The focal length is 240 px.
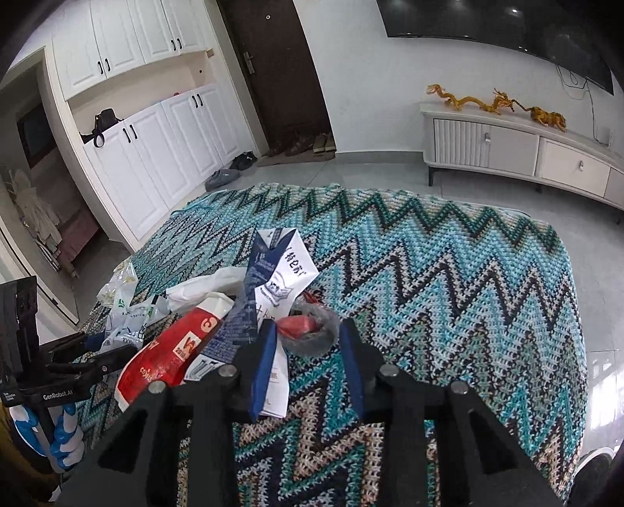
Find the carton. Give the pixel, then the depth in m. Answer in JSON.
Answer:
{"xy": [272, 280], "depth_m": 0.153}

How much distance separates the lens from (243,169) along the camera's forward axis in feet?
6.679

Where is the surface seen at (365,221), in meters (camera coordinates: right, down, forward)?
(0.058, -0.042, 0.239)

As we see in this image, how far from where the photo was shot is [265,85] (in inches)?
71.50

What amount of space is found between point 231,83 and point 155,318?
7.615ft

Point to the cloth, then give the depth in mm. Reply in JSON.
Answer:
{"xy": [449, 280], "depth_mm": 164}

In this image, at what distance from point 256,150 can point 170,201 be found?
3.393ft

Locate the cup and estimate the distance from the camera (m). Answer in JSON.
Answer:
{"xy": [167, 351], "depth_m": 0.137}

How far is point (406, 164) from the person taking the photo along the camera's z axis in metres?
1.323

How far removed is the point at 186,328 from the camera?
0.150 meters

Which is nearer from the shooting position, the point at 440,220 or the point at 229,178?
the point at 440,220

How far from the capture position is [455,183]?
1063mm

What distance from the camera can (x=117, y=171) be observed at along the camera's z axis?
1139 millimetres

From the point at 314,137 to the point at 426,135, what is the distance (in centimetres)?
119.9

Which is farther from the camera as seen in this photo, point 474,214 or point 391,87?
point 391,87

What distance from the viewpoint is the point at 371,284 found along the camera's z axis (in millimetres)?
184

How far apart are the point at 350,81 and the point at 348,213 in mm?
1310

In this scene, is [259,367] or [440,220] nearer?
[259,367]

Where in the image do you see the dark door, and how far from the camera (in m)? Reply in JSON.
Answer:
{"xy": [272, 77], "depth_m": 1.727}

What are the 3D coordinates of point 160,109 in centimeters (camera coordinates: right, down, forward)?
(-113.5, -117.2, 128.6)

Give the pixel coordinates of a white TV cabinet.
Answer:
[507,151]

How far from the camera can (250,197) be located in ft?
1.164
